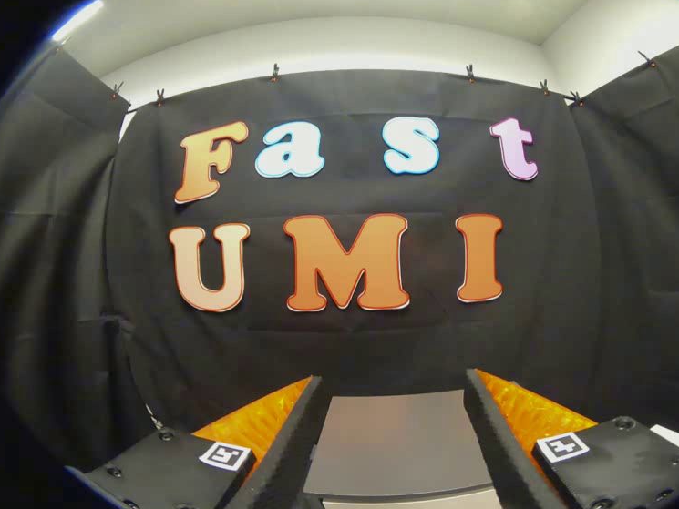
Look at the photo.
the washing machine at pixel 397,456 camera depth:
319mm.
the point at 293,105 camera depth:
947mm.
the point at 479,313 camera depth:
823mm.
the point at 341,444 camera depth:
366mm.
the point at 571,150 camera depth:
846mm.
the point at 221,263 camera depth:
892mm.
